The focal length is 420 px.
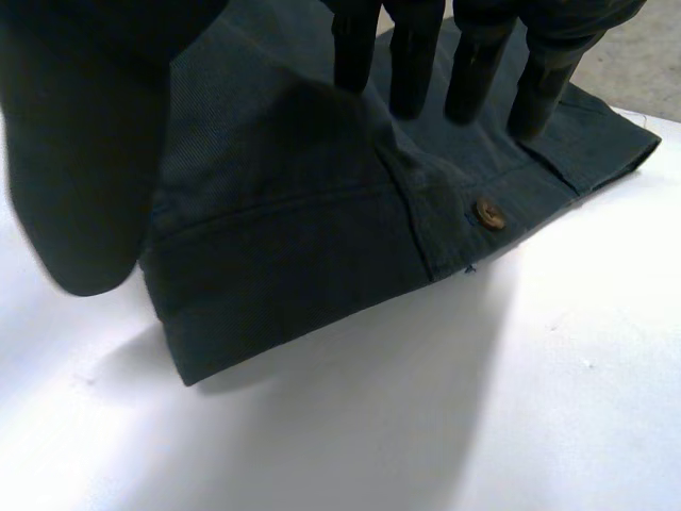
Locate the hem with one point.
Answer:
[277, 310]

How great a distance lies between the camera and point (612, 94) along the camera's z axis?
2.003 ft

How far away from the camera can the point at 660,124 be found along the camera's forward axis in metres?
0.572

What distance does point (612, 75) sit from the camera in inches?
23.70

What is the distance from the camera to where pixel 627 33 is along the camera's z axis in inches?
22.67

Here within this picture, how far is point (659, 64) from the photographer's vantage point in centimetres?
57.1

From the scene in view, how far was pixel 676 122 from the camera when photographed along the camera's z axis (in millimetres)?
581

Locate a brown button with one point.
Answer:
[490, 211]

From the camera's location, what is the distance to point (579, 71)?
24.42 inches

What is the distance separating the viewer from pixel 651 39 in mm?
565
